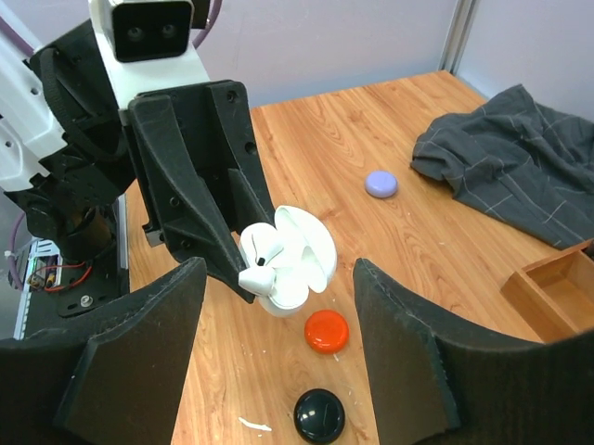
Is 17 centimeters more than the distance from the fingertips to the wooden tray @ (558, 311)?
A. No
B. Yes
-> A
